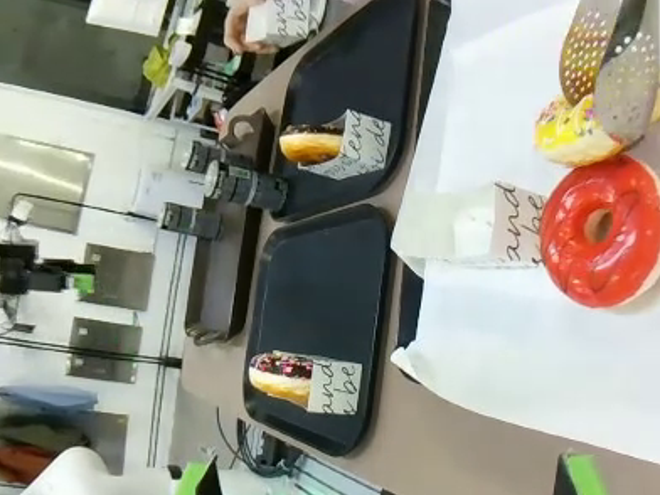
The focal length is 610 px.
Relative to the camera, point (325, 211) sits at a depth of 74.6 centimetres.
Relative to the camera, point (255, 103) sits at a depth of 110.3 centimetres.
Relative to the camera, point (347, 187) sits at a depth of 70.8 centimetres.
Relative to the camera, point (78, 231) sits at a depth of 388.0 centimetres.
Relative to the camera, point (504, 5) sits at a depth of 49.2 centimetres.
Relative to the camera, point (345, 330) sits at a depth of 64.4 centimetres.
